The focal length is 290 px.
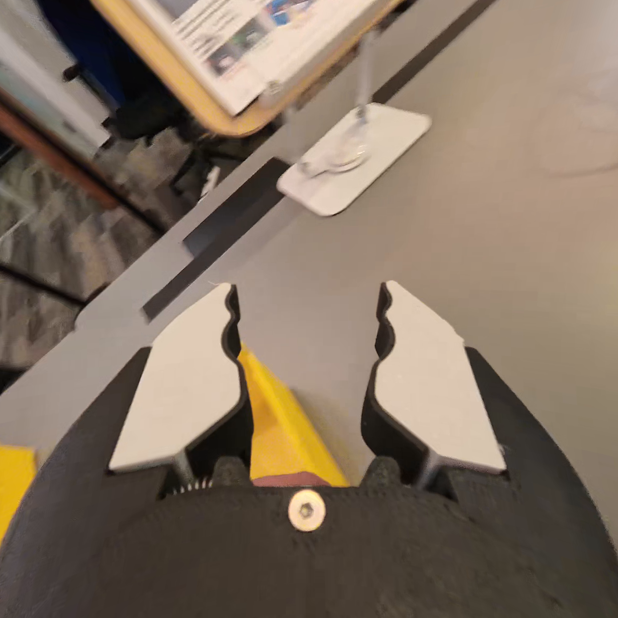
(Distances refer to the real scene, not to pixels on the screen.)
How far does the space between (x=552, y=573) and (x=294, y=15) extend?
1.520 ft

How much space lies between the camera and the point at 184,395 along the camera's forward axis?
73 mm

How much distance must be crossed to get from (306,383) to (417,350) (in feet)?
0.878

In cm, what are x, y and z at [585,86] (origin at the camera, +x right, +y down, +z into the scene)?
(35.0, -28.2, 37.3)

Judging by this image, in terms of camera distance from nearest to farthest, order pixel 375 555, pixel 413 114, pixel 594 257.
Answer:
pixel 375 555, pixel 594 257, pixel 413 114

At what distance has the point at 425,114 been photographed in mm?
466

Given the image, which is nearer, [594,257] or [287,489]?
[287,489]

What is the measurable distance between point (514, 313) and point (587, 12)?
19.71 inches

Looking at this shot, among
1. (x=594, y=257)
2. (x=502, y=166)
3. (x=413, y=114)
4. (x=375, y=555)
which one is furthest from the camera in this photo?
(x=413, y=114)

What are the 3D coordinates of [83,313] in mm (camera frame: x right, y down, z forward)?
(-462, 10, 596)

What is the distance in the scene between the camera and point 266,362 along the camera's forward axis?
37.6 cm

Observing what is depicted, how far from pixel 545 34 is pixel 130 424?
69.9 cm

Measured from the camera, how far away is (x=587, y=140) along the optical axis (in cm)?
34.0

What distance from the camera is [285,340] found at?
0.379m

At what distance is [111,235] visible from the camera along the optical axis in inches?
87.28

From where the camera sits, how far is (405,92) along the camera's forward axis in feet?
1.675

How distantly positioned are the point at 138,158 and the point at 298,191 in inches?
116.54

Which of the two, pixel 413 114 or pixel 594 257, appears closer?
pixel 594 257

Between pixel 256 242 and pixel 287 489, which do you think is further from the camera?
pixel 256 242

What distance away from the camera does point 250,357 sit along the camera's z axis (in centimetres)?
27.3

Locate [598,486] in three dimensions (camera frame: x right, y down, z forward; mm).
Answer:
(212, 131, 216)

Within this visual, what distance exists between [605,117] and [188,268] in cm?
61.3

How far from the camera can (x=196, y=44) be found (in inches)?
12.41
